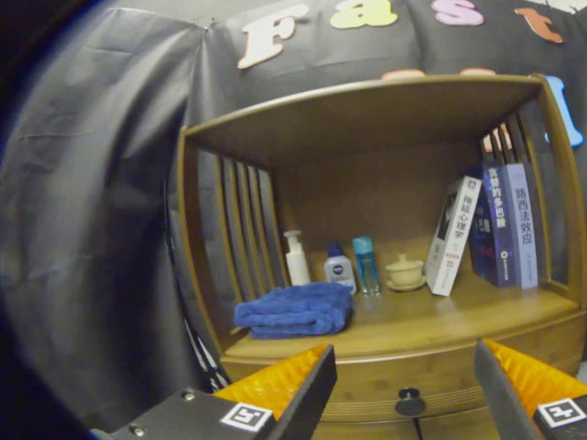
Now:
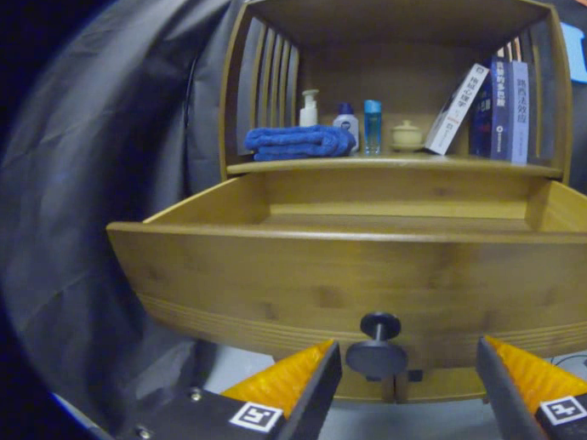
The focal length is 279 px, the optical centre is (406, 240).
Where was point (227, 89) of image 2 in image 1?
[194, 270]
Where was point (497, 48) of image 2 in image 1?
[482, 136]
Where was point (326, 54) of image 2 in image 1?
[299, 176]
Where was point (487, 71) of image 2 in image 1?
[479, 183]
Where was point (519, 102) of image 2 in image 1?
[521, 219]
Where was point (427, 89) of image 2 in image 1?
[415, 201]
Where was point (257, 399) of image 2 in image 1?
on the gripper
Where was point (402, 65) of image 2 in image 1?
[383, 181]
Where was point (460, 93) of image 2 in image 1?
[455, 218]
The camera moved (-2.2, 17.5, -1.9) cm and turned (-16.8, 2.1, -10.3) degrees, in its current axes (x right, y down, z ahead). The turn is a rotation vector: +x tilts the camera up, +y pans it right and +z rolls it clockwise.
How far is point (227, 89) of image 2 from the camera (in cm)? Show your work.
In image 1: (194, 270)
Lens distortion: too large to triangulate
Depth: about 30.2 cm
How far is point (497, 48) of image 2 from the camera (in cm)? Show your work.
In image 1: (482, 136)
Lens distortion: too large to triangulate
Depth: about 54.0 cm
